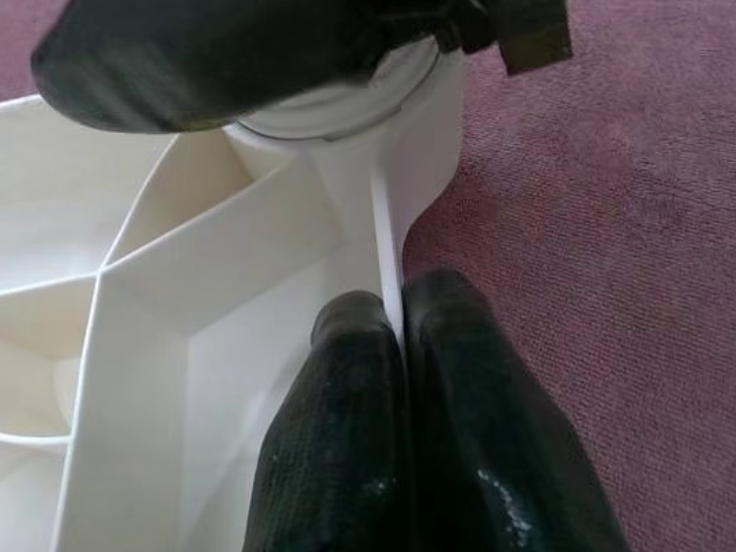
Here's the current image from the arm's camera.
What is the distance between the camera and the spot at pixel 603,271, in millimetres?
Roughly 125 mm
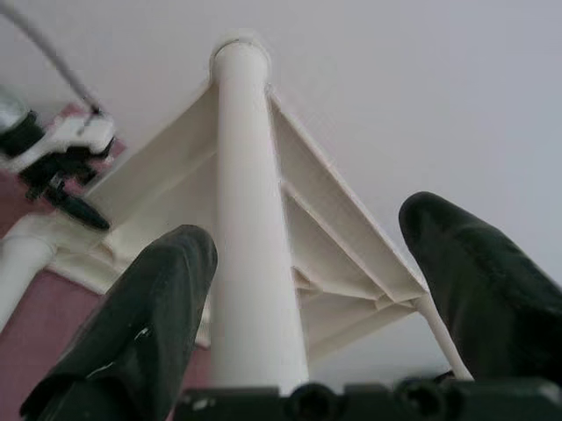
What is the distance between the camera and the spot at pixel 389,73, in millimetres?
Roughly 609 mm
